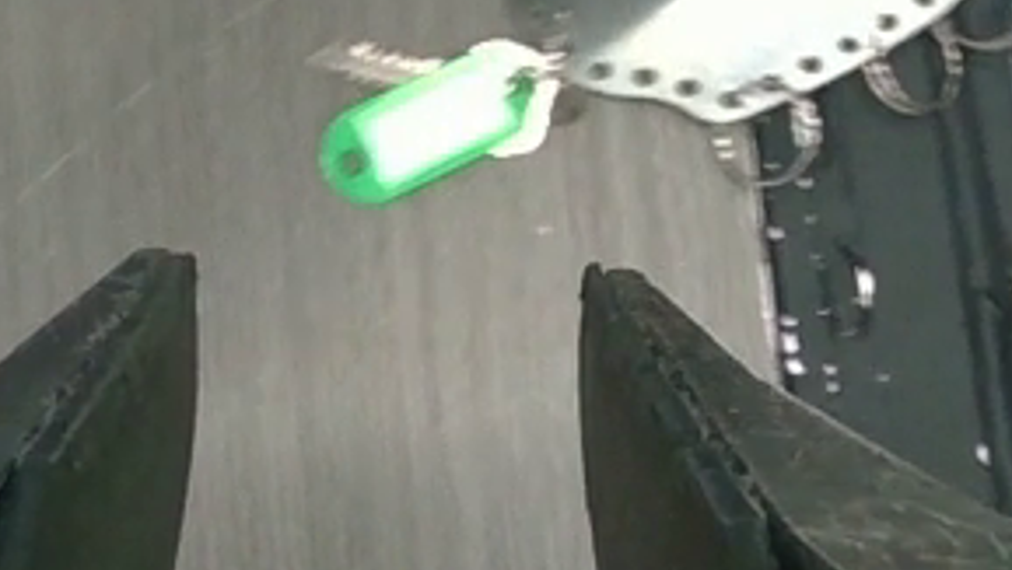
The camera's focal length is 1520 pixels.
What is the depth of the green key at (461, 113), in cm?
33.7
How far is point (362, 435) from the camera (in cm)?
32.3
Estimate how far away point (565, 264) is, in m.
0.330
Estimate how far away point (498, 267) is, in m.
0.330
